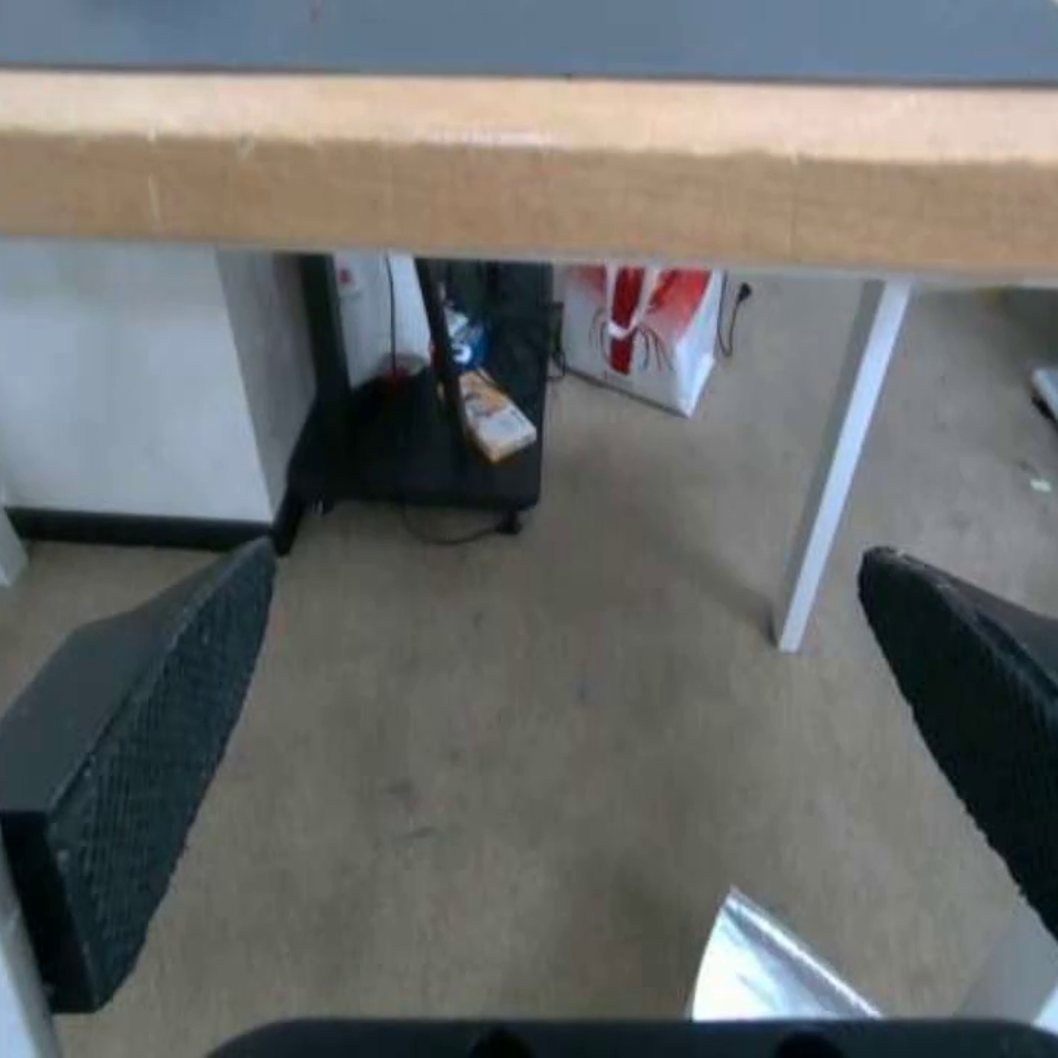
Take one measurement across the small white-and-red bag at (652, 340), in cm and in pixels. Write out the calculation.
True span ≈ 32.8 cm
Endpoints: (560, 336), (717, 344)
Span in pixels = sqrt((717 - 560)^2 + (344 - 336)^2) = 157 px
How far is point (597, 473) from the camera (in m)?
1.30
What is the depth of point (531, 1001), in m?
0.76
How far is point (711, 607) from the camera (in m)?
1.10
